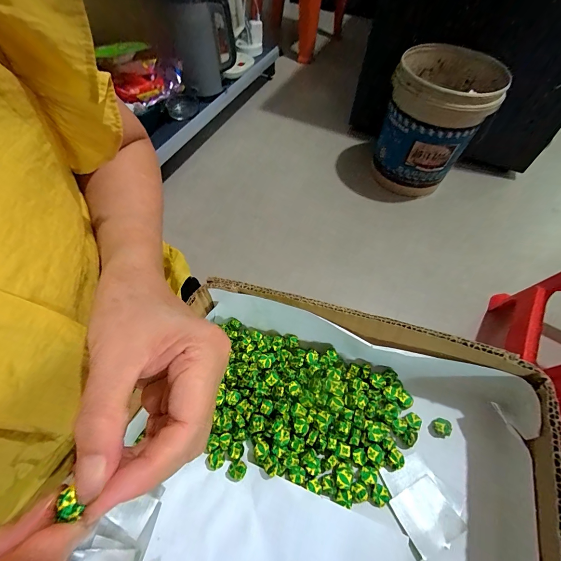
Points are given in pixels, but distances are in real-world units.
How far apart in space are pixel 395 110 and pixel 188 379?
89.4cm

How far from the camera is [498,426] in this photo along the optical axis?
0.221 m

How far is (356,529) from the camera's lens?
19.4 cm

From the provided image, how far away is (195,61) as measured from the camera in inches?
37.02

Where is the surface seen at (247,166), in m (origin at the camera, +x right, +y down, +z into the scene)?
(-0.113, -0.396, 1.008)

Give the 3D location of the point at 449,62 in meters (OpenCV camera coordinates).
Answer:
(0.441, -0.568, 0.758)

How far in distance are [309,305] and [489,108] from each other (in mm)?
762

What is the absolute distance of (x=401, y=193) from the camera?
3.020 feet

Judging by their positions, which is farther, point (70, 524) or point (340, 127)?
point (340, 127)

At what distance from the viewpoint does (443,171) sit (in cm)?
83.6

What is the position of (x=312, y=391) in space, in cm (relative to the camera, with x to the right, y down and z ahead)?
(2.6, 9.1, 23.8)

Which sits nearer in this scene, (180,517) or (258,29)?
(180,517)

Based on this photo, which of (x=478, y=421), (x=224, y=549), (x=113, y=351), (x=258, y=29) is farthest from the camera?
(x=258, y=29)

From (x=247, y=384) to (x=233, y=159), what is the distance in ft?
3.072

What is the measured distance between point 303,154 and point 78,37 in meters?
0.958

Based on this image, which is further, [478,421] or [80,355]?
[478,421]

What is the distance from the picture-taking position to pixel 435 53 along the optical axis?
75.6 cm

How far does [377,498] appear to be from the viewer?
20.4 cm

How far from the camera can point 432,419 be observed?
9.34 inches

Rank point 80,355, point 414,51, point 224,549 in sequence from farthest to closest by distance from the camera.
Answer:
point 414,51, point 224,549, point 80,355

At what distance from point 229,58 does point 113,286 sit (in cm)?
108.5

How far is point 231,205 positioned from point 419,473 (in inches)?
37.10

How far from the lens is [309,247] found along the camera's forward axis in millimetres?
978
